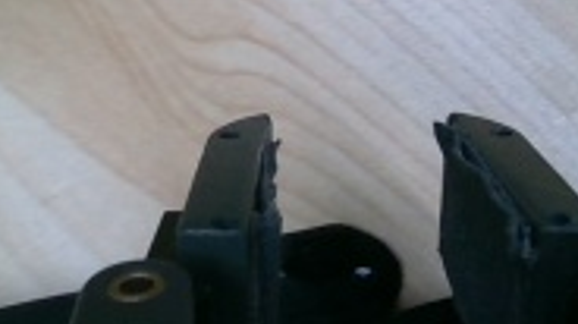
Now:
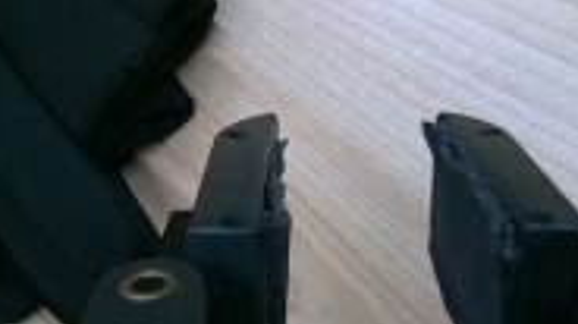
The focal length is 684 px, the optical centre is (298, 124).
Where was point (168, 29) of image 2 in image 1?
out of view
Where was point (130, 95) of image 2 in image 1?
out of view
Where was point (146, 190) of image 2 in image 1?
out of view
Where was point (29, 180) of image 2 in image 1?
out of view
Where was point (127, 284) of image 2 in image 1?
on the gripper
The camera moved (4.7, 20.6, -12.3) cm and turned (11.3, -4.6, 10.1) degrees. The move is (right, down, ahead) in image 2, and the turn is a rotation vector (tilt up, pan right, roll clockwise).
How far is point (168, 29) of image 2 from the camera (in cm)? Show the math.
Same point in image 1: out of view, so can't triangulate
Estimated depth ≈ 16.5 cm
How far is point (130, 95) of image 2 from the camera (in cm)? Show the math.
Same point in image 1: out of view, so can't triangulate
Estimated depth ≈ 16.0 cm
